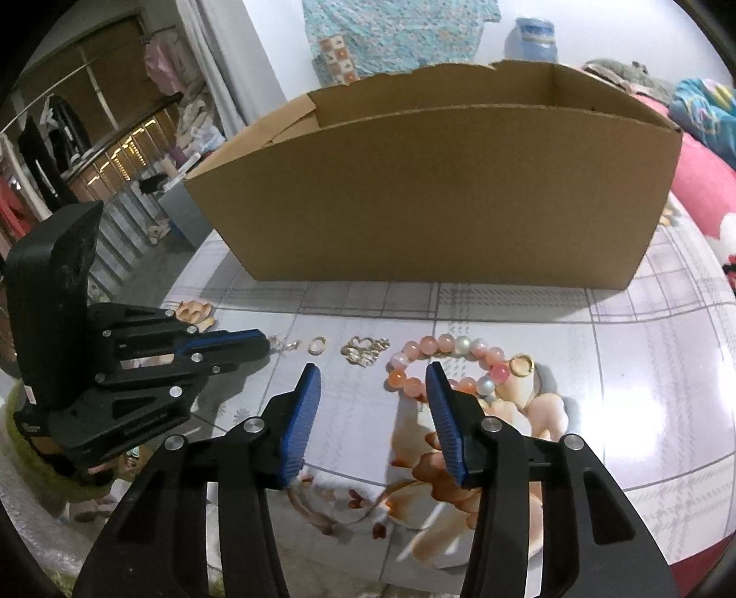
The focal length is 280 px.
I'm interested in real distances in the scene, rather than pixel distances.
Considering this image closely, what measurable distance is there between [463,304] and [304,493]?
5.77 inches

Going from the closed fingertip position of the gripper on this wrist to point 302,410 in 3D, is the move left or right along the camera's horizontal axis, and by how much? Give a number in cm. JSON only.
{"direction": "left", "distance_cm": 2.7}

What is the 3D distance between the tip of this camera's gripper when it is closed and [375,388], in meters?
0.028

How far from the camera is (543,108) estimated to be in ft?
0.247

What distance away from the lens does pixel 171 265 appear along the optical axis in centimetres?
142.9

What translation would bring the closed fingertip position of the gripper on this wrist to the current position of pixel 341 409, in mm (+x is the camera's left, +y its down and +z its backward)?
(21, 24, -23)

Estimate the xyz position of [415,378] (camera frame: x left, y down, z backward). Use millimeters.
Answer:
(-21, 41, -152)

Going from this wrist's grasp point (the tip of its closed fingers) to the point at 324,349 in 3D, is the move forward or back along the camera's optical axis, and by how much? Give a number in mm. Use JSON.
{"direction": "forward", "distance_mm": 51}

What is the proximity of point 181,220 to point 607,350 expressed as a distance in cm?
168.1

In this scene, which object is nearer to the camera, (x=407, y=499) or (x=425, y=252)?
(x=407, y=499)

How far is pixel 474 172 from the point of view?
11.1 cm

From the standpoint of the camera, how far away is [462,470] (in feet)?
0.204

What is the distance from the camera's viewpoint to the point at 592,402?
0.110 meters

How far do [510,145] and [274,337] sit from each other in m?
0.190

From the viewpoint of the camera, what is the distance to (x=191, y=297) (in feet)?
0.874

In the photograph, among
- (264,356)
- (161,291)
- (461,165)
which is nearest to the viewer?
(461,165)

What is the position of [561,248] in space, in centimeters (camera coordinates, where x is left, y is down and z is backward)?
(-10.2, -3.0, -13.0)

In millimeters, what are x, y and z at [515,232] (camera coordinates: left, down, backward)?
(-72, -37, -132)

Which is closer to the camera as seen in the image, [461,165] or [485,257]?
[461,165]

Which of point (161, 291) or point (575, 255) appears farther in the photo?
point (161, 291)

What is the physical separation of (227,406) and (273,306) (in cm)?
8.9

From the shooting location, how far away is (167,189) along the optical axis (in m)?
1.097

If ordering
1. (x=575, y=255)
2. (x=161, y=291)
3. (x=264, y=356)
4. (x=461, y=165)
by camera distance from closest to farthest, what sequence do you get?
(x=461, y=165), (x=575, y=255), (x=264, y=356), (x=161, y=291)

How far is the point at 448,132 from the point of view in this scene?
0.098m

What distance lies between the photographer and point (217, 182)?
0.151m

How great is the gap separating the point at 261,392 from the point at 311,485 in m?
0.073

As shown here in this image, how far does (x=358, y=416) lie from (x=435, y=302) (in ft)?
0.277
